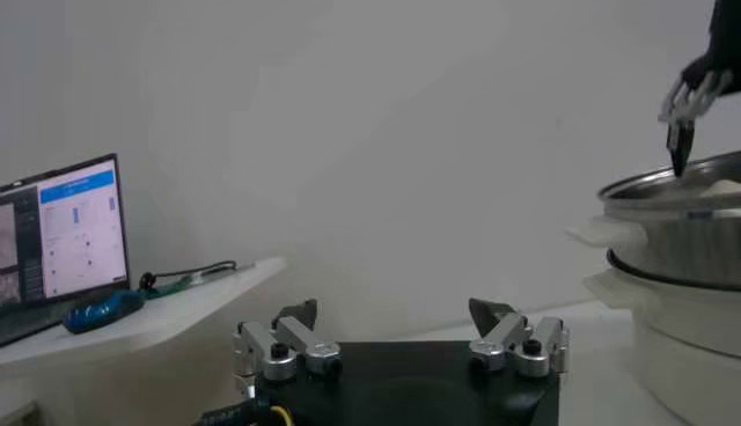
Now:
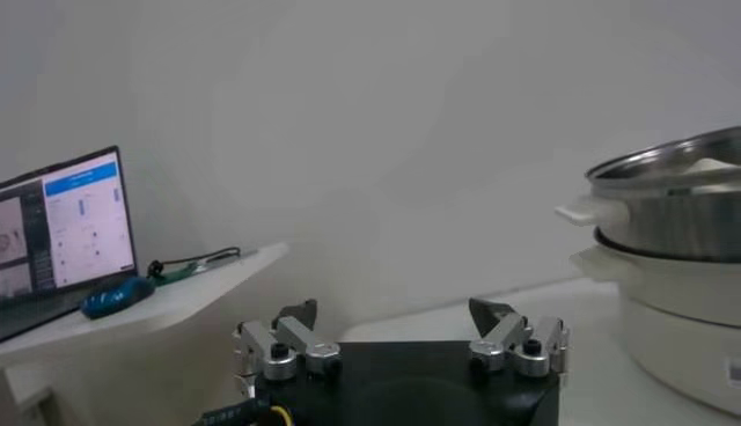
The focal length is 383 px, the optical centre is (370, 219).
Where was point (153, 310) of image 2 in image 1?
[142, 325]
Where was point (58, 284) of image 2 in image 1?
[47, 294]
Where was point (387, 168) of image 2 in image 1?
[390, 183]
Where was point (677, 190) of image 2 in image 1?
[697, 213]
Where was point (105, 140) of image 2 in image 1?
[105, 148]
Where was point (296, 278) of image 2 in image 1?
[294, 293]
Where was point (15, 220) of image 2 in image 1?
[8, 227]
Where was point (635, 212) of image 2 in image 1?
[652, 235]
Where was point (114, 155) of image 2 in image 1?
[111, 163]
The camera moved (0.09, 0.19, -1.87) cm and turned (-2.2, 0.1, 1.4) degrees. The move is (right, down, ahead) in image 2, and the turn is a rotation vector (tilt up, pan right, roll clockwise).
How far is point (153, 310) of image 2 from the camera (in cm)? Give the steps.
Match in image 1: (142, 325)
Lens distortion: small
With the camera's turn undone = (142, 325) rotated by (2.2, -0.1, -1.4) degrees = (146, 315)
Shift in x = 146 - 153 = -7 px, too small to triangulate
Estimated depth: about 39.7 cm
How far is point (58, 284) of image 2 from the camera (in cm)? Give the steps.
Match in image 1: (47, 294)
Lens distortion: small
With the camera's turn undone = (47, 294) rotated by (2.2, -0.1, -1.4) degrees = (50, 287)
Shift in x = 50 - 58 = -8 px, too small to triangulate
Estimated depth: about 71.2 cm
